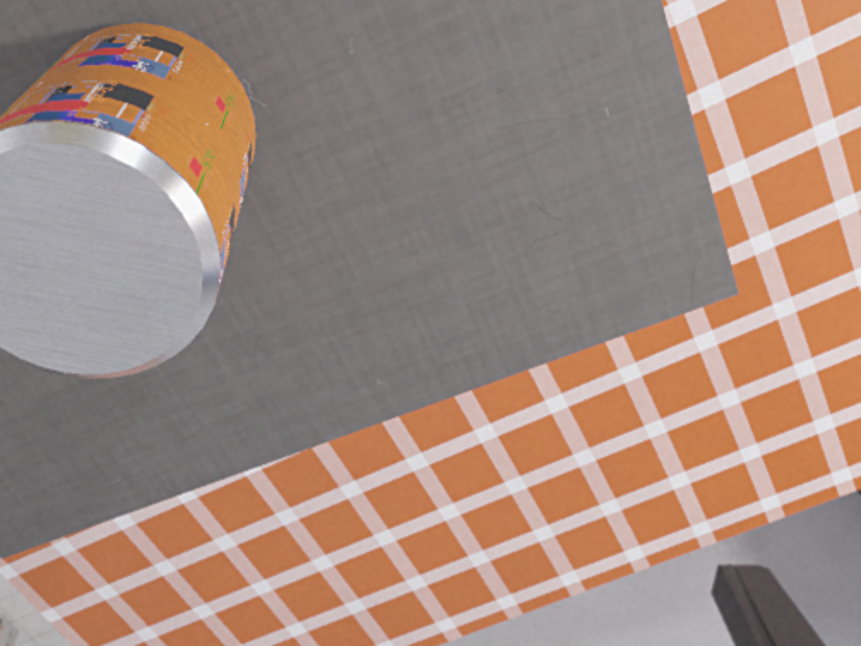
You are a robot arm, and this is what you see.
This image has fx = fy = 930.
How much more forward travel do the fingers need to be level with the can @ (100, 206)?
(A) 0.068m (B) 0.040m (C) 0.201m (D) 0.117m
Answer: (D)
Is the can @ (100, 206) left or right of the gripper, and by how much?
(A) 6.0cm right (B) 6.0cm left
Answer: (B)
